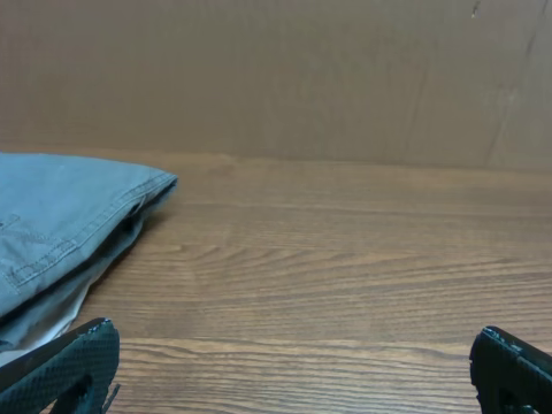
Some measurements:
Input: How much approach distance remains between the fingertips and the grey garment at [37, 214]? No need to be exact.
Output: approximately 20 cm
Input: The grey garment at [37, 214], left of the hand or right of it?
Output: left
